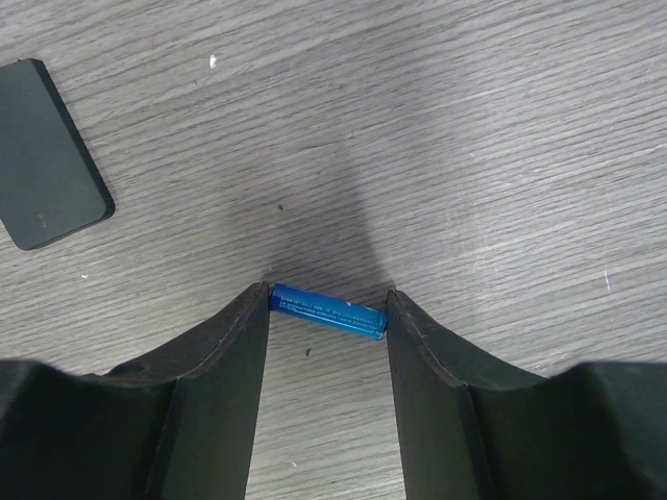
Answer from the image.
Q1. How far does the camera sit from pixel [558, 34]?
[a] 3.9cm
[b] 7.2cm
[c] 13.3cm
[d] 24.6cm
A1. c

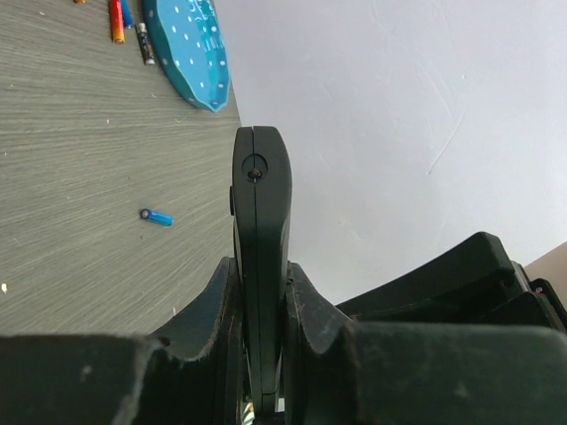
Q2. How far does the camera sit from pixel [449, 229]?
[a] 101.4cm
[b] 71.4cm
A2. b

